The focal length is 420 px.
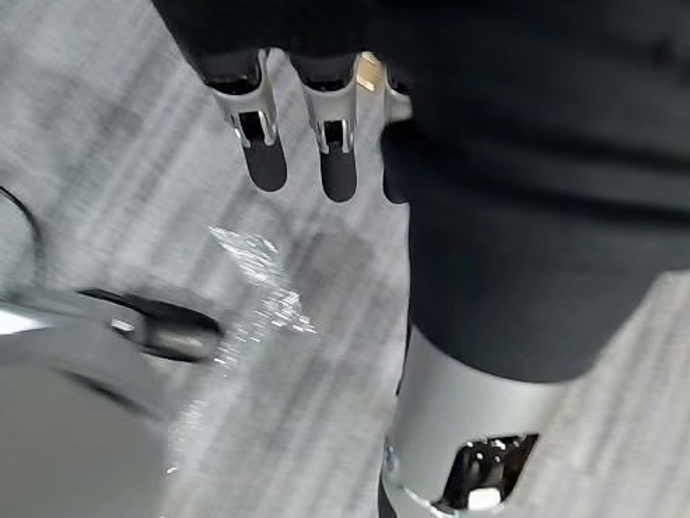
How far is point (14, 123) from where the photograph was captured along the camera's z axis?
635 mm

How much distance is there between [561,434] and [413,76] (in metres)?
0.831

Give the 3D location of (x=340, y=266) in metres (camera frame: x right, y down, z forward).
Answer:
(-0.005, 0.013, 0.678)

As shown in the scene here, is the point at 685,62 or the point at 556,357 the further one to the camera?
the point at 556,357

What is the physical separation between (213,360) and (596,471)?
0.709 meters

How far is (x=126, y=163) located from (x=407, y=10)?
0.679 metres

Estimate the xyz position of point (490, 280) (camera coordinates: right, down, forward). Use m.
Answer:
(0.024, 0.003, 0.067)

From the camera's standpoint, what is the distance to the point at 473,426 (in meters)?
0.079

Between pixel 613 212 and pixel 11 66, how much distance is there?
0.798m

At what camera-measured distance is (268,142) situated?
0.158 meters

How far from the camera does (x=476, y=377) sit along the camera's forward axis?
7.6cm

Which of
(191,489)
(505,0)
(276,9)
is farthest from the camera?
(191,489)

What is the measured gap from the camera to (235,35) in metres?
0.082

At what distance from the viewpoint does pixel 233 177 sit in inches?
26.18

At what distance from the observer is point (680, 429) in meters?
0.746

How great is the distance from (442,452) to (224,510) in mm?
659

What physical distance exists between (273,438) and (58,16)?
663mm

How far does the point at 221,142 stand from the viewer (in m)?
0.668

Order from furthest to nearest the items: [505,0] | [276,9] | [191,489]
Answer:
1. [191,489]
2. [276,9]
3. [505,0]

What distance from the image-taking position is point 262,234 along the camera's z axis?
664 millimetres

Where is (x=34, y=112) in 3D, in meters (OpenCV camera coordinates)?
(-0.412, -0.192, 0.640)

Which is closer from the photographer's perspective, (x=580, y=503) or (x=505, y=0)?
(x=505, y=0)

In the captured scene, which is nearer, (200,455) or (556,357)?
(556,357)
